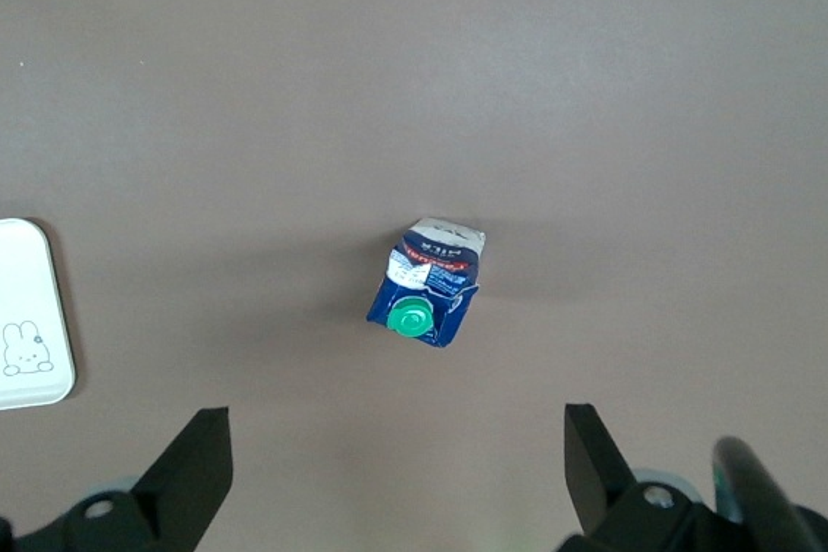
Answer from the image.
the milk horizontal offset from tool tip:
right by 0.9 cm
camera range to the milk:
43.2 cm
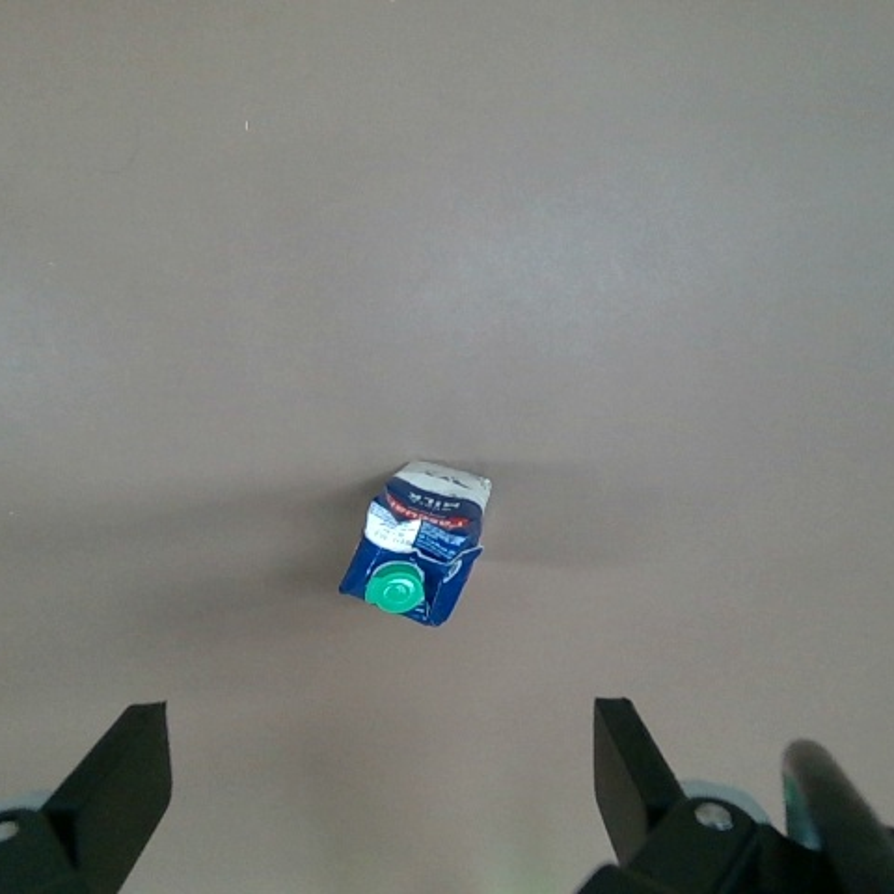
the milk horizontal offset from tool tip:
right by 0.8 cm
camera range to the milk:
43.1 cm
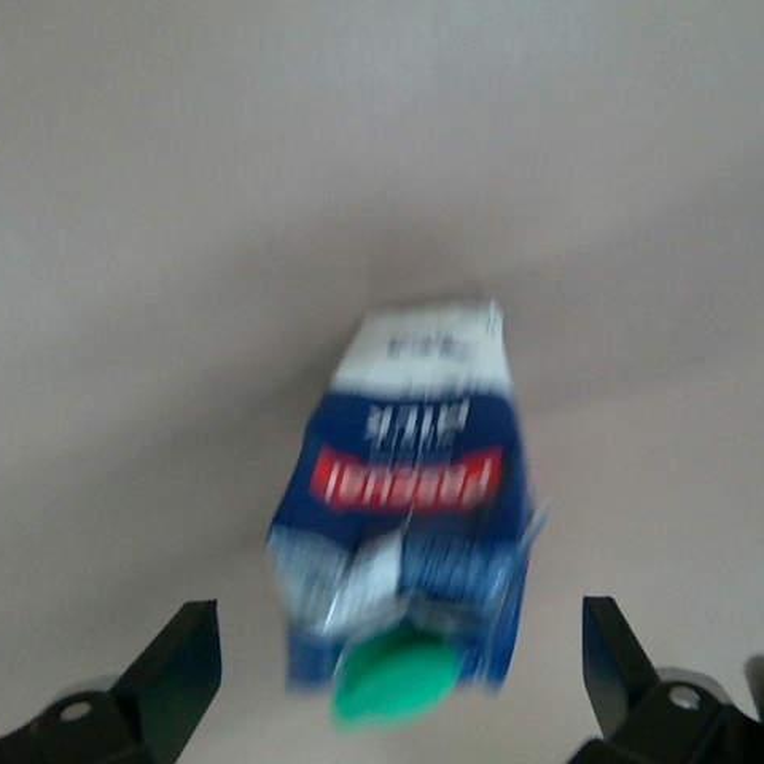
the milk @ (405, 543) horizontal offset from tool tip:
right by 0.2 cm
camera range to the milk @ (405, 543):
15.0 cm
